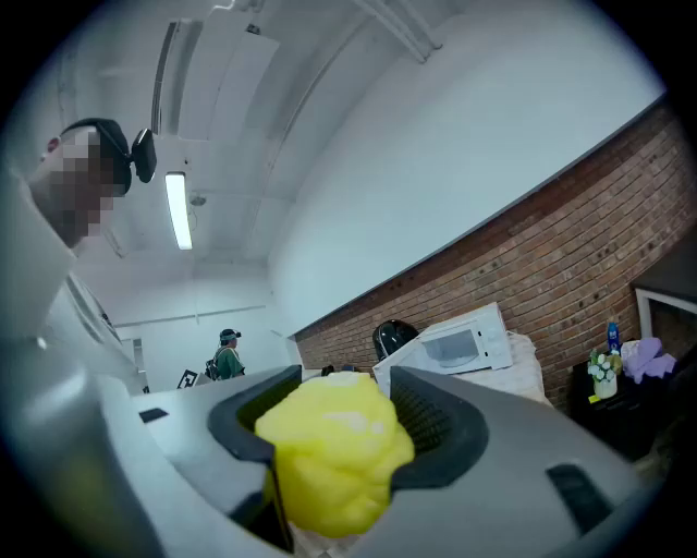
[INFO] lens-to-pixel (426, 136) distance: 0.791 m
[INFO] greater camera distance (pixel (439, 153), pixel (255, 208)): pixel (255, 208)
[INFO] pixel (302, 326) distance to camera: 2.226 m
